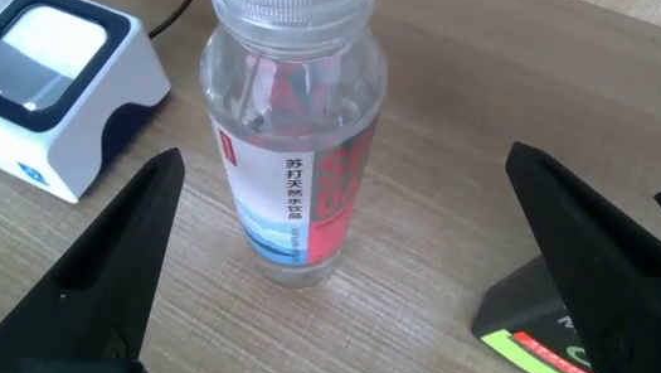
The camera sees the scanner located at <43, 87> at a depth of 24 centimeters.
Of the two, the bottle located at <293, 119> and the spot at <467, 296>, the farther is the spot at <467, 296>.
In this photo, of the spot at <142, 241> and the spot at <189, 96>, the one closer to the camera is the spot at <142, 241>.
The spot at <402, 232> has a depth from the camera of 27 centimeters.
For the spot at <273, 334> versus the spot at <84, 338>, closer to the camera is the spot at <84, 338>.
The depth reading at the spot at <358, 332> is 24 centimeters.
